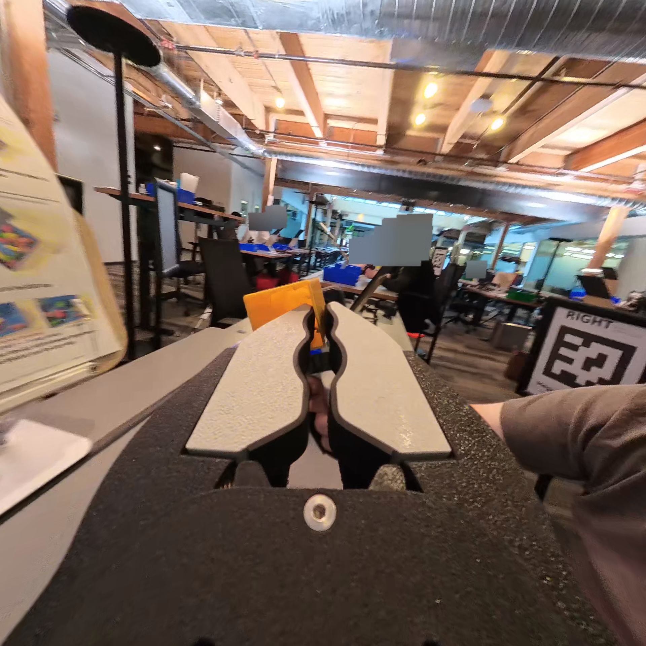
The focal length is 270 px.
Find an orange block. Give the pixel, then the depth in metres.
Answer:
(279, 304), 0.124 metres

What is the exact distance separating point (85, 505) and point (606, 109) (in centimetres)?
593.4

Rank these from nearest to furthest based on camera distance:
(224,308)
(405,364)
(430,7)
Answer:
(405,364)
(224,308)
(430,7)

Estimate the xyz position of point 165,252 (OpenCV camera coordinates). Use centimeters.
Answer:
(-54.3, -24.4, 93.2)

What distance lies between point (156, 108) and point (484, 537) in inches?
257.82

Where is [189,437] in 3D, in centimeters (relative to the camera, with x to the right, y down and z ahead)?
(-3.2, 2.8, 6.6)

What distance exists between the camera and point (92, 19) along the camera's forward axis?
1.305m

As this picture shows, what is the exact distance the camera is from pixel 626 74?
2.670 metres

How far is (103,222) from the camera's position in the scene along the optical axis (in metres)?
4.505

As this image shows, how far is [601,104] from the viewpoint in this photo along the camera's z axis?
300.8 cm

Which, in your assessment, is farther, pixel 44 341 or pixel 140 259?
pixel 140 259

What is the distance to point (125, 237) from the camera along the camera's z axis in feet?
5.684

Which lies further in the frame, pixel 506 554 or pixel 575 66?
pixel 575 66

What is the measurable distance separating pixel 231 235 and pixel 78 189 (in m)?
2.563

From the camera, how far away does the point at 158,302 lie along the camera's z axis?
3.385 ft

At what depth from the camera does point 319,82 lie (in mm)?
4265

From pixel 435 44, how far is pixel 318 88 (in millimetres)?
3137

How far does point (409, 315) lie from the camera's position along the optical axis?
2331mm
